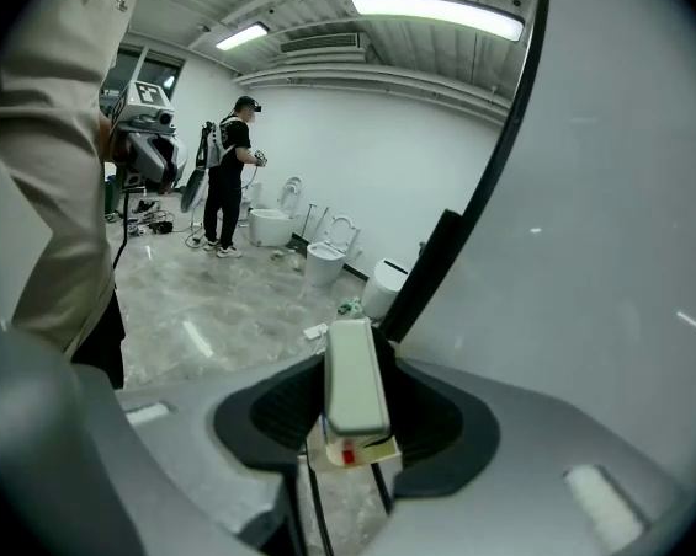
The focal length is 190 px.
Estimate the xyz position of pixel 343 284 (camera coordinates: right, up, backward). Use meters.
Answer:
(-0.062, -0.086, -2.329)

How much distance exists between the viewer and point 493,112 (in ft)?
3.923

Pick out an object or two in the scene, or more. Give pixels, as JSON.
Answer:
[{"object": "eraser", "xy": [355, 377]}]

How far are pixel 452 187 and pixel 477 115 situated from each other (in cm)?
91.0

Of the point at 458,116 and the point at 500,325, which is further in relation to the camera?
the point at 458,116

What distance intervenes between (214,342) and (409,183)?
242.4cm

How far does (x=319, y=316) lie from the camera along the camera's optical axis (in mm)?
1692

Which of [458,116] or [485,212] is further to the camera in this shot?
[458,116]

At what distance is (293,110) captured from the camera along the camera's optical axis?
91.11 inches

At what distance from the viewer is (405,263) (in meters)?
2.297

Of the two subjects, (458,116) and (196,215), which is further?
(196,215)

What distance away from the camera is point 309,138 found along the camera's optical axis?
7.694 ft

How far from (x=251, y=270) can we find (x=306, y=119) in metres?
2.417

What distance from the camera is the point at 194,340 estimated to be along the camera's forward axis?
100.4 centimetres

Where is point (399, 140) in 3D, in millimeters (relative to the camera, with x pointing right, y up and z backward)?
(616, 1665, -1860)

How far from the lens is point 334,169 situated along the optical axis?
233.3 centimetres

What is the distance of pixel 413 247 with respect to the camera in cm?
219.6

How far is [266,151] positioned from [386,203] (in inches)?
93.86
